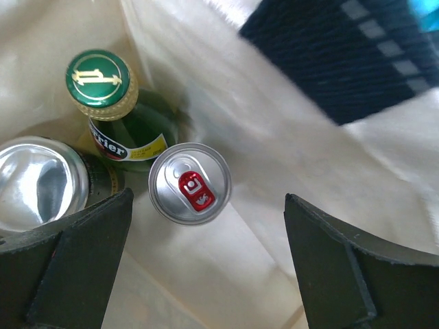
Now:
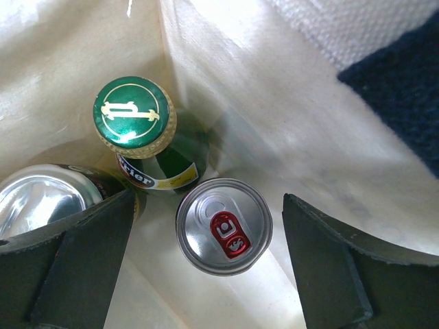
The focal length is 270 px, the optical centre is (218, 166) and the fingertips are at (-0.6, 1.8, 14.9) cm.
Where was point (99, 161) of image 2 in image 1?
[79, 139]
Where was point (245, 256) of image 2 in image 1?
[211, 208]
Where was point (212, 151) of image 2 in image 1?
[181, 129]
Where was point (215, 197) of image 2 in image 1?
[181, 159]
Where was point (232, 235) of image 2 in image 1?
[198, 191]
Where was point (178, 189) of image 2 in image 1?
[149, 160]
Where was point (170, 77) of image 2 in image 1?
[135, 58]
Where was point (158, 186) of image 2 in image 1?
[131, 156]
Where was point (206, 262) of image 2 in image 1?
[176, 216]
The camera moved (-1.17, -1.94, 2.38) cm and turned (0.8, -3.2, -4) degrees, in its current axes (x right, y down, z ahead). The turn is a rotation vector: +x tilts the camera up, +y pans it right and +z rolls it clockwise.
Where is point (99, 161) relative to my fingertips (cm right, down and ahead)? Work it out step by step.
In image 1: (79, 139)
Lens distortion: small
Corrected for the turn = (79, 139) rotated by (-0.8, 3.2, 4) degrees = (100, 135)
Disparity in y = 135 - 161 = -26 px
Pixels from centre = 135 - 166 = -31 px
Depth = (focal length · move down - pixels from centre · move ahead) / disparity = (270 · (-1.94) - (-31) · 2.38) / (-26) = (-523.8 - (-73.78)) / (-26) = -450.02 / (-26) = 17.3 cm
Right of the camera = (x - centre x) · depth / focal length = (99 - 218) · 17.3 / 270 = -7.6 cm
Down from the camera = (y - centre y) · depth / focal length = (161 - 166) · 17.3 / 270 = -0.3 cm
From the fingertips = (right, down, depth) - fingertips = (-7.6, -0.3, 17.3) - (-0.6, 1.8, 14.9) = (-7.0, -2.1, 2.4) cm
Between the fingers? no
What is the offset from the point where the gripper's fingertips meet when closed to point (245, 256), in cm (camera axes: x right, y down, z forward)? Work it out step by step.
In image 1: (211, 208)
Lens distortion: small
Corrected for the turn = (211, 208) rotated by (-0.8, 3.2, 4) degrees = (223, 212)
Disparity in y = 212 - 256 = -44 px
Pixels from centre = 212 - 166 = 46 px
Depth = (focal length · move down - pixels from centre · move ahead) / disparity = (270 · (-1.94) - 46 · 2.38) / (-44) = (-523.8 - 109.48) / (-44) = -633.28 / (-44) = 14.4 cm
Right of the camera = (x - centre x) · depth / focal length = (245 - 218) · 14.4 / 270 = 1.4 cm
Down from the camera = (y - centre y) · depth / focal length = (256 - 166) · 14.4 / 270 = 4.8 cm
From the fingertips = (right, down, depth) - fingertips = (1.4, 4.8, 14.4) - (-0.6, 1.8, 14.9) = (2.0, 3.0, -0.5) cm
Between the fingers? maybe
